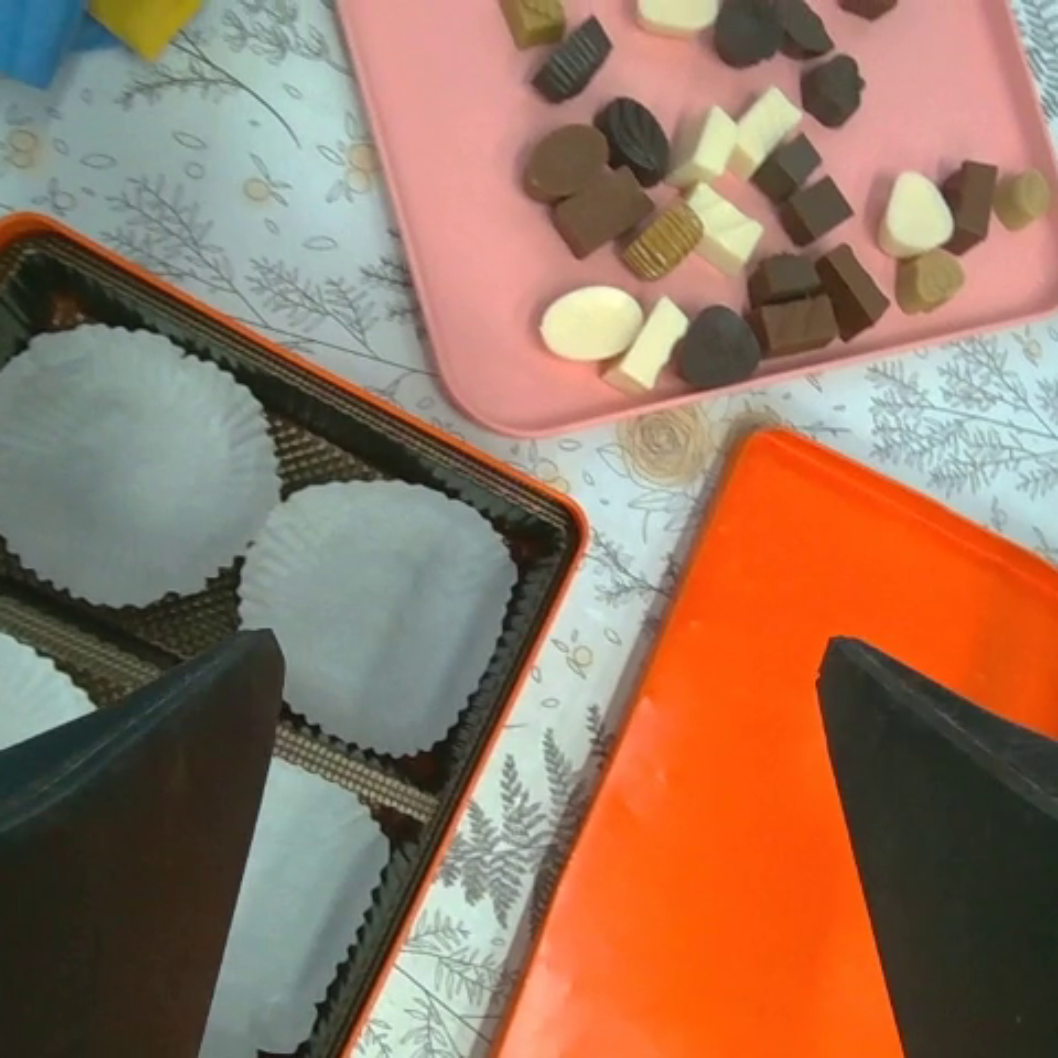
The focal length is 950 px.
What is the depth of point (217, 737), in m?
0.120
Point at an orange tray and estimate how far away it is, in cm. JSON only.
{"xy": [704, 957], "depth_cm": 36.3}
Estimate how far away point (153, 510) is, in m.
0.308
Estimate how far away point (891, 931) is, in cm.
12.0
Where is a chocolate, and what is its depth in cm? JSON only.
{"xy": [624, 122], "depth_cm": 37.2}
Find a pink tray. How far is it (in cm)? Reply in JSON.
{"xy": [951, 111], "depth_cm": 43.4}
